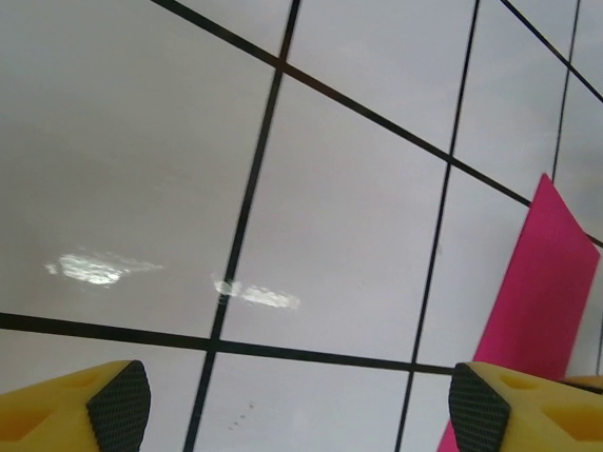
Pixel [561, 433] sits 63 mm from the camera.
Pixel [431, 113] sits 196 mm from the camera.
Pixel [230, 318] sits 139 mm from the camera.
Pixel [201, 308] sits 134 mm from the camera.
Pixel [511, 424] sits 69 mm from the camera.
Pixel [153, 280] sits 125 mm from the camera.
